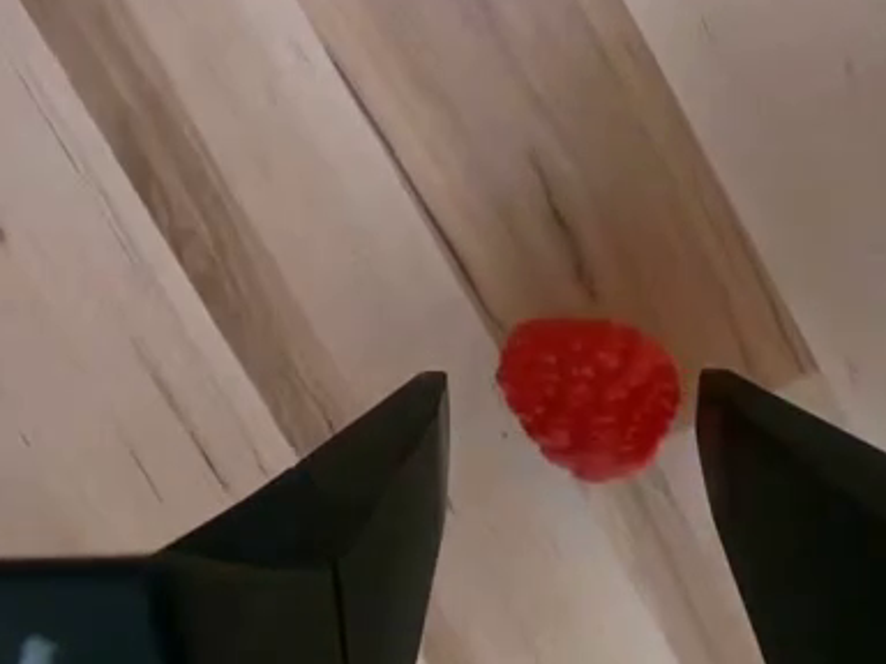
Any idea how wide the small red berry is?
2.7 cm
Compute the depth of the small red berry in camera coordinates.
10.5 cm
